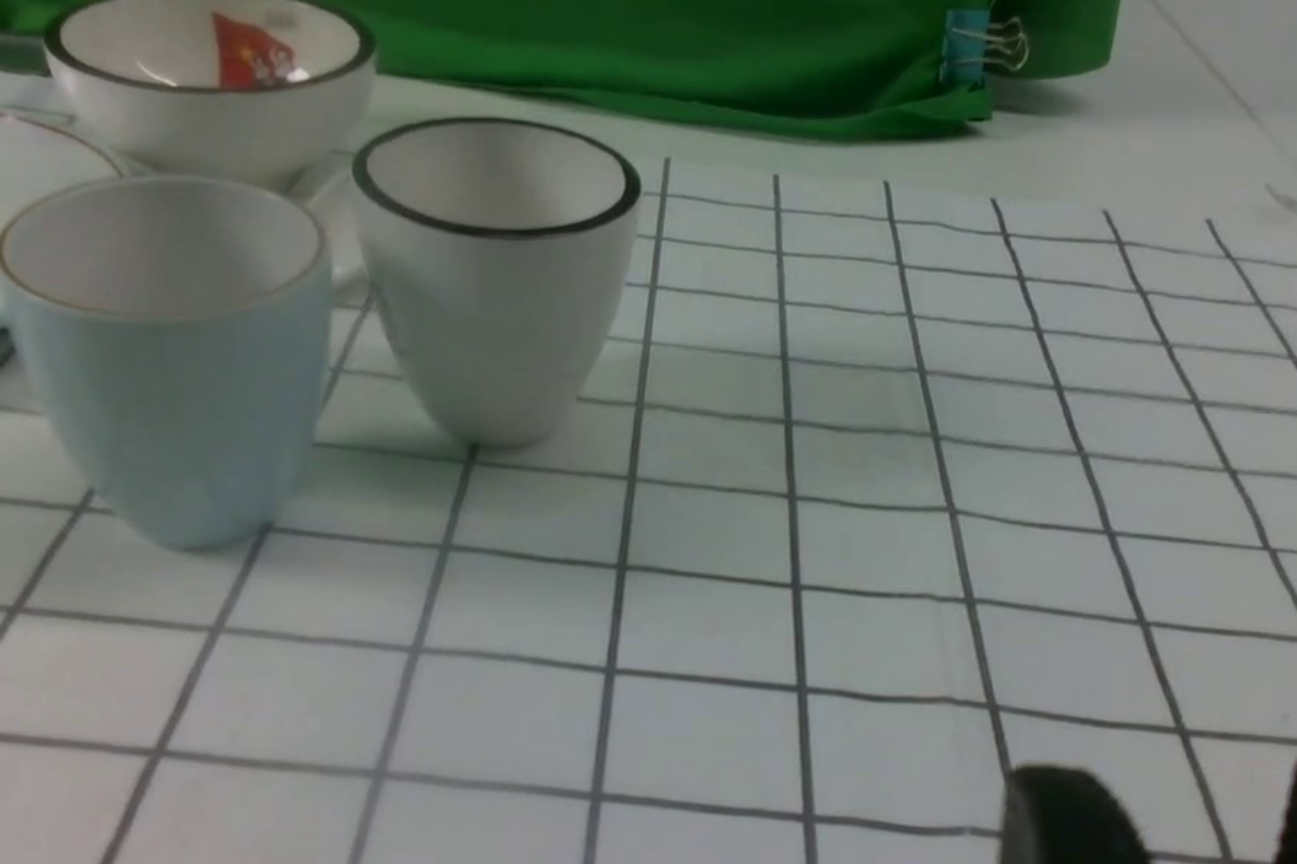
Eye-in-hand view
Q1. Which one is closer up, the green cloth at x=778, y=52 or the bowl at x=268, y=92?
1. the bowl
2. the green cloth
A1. 1

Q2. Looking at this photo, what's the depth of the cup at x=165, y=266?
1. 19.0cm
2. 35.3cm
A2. 2

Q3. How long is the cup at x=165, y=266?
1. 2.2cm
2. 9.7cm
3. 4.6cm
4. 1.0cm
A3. 2

